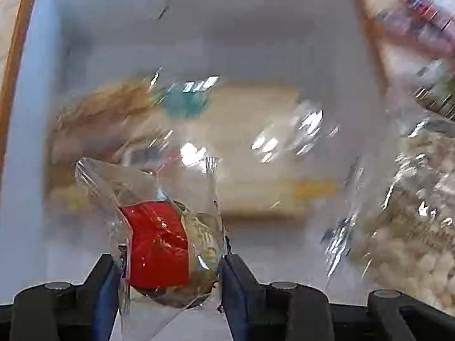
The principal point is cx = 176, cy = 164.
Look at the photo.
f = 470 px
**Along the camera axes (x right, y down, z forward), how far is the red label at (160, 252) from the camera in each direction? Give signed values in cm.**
(-0.4, 2.7, 13.0)

